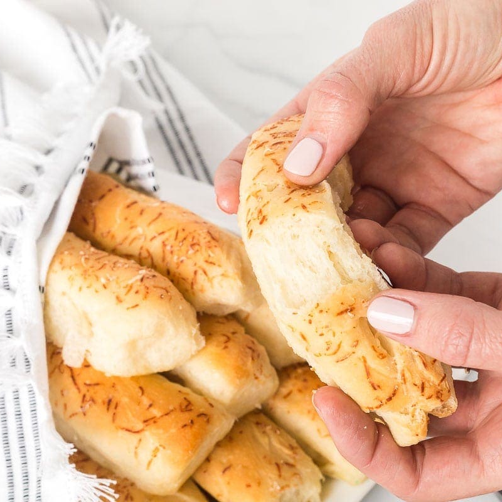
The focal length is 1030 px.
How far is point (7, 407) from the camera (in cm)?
40.4
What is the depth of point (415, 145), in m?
0.47
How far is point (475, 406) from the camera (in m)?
0.39
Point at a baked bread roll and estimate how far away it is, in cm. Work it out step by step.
Location: (331, 290)
Edge pixels: (249, 145), (418, 438)
Apparent size = √((418 − 249)² + (438 − 145)²) = 338 px
Physical size ≈ 11.3 cm
Depth = focal length × physical size ÷ apparent size = 1030 × 11.3 ÷ 338 = 34.4 cm
